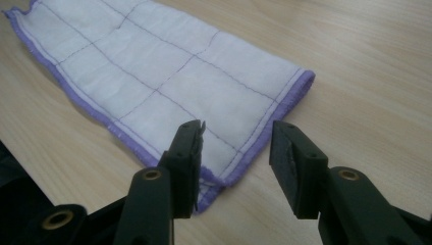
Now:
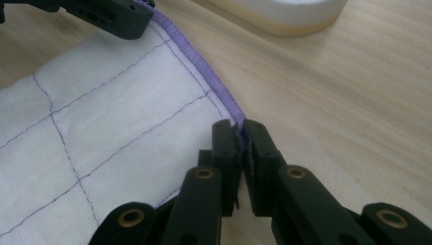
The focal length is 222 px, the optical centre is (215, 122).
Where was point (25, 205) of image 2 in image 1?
[147, 59]
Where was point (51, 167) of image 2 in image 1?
[161, 42]
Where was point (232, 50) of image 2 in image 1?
out of view
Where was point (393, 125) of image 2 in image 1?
[357, 16]
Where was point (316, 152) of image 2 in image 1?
[316, 28]
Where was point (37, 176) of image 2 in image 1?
[152, 46]
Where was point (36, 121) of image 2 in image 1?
[147, 25]
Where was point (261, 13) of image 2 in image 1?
out of view
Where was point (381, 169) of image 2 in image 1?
[352, 33]
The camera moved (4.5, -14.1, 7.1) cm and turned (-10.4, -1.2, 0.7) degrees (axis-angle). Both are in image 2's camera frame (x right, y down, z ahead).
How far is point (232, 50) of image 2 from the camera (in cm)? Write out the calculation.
Match in image 1: out of view, so can't triangulate
Depth by eye: about 14.1 cm
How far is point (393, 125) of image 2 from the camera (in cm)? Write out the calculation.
Match in image 1: (357, 16)
Lens distortion: small
With the camera's turn undone = (357, 16) rotated by (10.4, 1.2, -0.7) degrees = (379, -43)
Shift in y = -43 - 125 = -168 px
Pixels from centre = -43 - 122 = -165 px
Depth = (focal length * move down - pixels from centre * move ahead) / shift = (222 * (-14.1) - (-165) * 7.1) / (-168) = (-3130.2 - (-1171.5)) / (-168) = -1958.7 / (-168) = 11.7 cm
